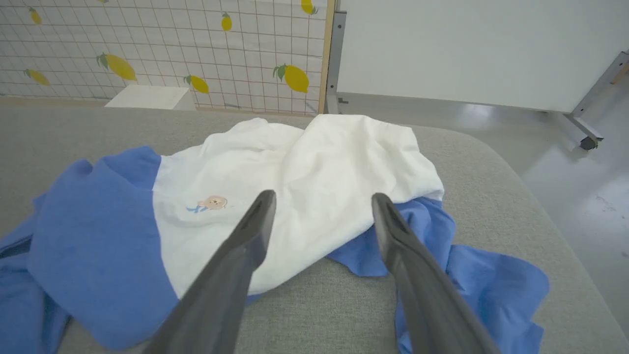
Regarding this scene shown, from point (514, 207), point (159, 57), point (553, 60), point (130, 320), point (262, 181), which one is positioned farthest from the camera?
point (553, 60)

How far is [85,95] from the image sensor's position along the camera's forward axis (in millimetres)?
856

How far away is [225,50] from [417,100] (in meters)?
0.809

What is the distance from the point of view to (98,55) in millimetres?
751

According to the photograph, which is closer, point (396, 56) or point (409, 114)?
point (396, 56)

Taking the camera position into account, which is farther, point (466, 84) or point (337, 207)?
point (466, 84)

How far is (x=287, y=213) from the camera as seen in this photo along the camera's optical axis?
209 millimetres

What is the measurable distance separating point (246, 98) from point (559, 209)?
44.29 inches

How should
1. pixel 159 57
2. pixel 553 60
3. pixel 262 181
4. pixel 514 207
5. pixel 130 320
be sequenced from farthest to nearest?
pixel 553 60 → pixel 159 57 → pixel 514 207 → pixel 262 181 → pixel 130 320

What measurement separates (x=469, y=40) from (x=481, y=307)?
39.77 inches

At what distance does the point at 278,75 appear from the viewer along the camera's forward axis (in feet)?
2.627

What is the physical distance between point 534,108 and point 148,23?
1525mm

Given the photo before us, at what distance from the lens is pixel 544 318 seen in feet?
0.678

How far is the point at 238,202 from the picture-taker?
8.95 inches

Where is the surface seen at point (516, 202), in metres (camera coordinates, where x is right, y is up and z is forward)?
(0.260, -0.033, 0.307)

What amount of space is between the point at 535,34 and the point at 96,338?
1326mm

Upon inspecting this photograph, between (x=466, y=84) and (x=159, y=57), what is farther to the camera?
(x=466, y=84)

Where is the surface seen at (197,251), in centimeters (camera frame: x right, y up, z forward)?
(-8.9, -5.6, 18.1)

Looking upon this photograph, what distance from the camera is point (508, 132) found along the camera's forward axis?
105.2 cm

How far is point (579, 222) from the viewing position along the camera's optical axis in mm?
739

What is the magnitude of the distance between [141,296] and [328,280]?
0.137 metres

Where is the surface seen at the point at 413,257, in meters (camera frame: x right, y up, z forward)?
(0.030, -0.025, 0.075)

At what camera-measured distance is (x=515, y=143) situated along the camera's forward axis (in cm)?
100.1
